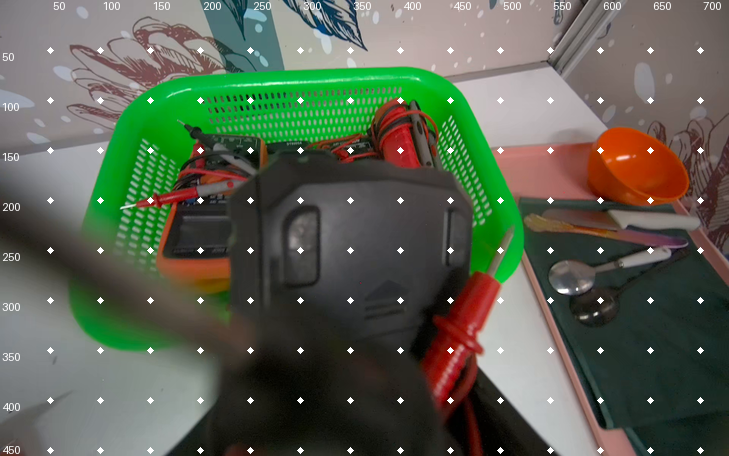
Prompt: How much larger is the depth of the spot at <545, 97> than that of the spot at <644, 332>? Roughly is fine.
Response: 0.19 m.

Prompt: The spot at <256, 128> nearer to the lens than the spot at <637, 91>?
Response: Yes.

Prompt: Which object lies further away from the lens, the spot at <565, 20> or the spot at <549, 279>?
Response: The spot at <565, 20>.

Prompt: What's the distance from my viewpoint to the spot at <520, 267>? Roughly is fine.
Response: 0.32 m.

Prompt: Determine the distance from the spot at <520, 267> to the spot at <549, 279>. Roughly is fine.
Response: 0.03 m.

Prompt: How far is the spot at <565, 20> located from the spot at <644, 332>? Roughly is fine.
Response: 0.55 m.

